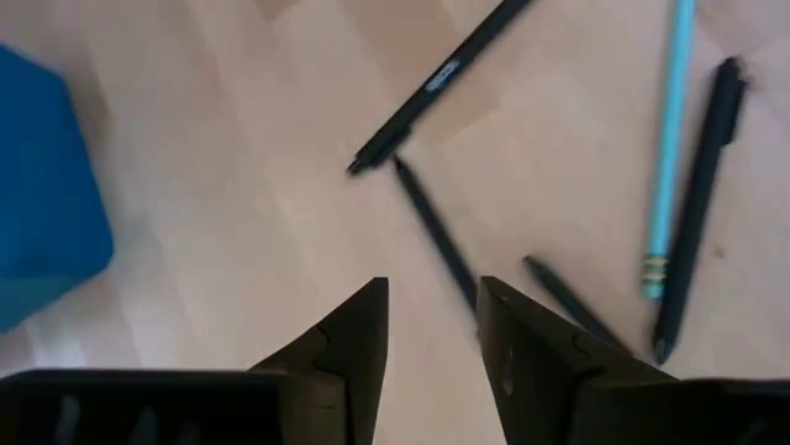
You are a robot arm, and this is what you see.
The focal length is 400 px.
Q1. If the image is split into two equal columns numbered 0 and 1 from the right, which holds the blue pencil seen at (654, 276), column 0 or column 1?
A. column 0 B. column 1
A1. A. column 0

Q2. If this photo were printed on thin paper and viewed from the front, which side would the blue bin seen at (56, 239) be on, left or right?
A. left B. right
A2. A. left

